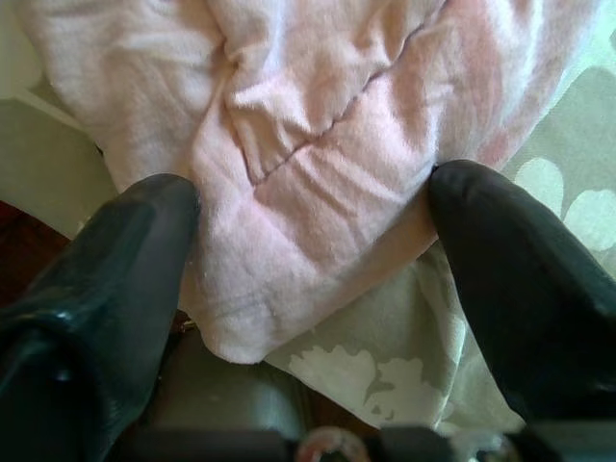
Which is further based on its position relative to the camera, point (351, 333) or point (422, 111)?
point (351, 333)

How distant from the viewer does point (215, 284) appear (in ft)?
0.32

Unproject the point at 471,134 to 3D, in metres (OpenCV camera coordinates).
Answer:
(0.039, -0.022, 0.090)

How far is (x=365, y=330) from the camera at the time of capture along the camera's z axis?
122 millimetres

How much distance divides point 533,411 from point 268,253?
0.06 meters

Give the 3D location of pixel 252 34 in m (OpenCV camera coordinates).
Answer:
(-0.012, -0.044, 0.088)

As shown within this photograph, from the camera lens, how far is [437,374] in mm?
120

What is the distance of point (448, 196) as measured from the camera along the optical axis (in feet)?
0.29

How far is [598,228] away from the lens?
0.11 meters

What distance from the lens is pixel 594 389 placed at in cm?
5.5

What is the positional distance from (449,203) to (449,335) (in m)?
0.05

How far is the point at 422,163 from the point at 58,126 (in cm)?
10.4

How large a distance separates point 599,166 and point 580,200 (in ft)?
0.04

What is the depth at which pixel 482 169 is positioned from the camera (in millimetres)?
86

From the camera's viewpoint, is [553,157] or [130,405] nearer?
[130,405]

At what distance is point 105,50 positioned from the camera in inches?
3.57
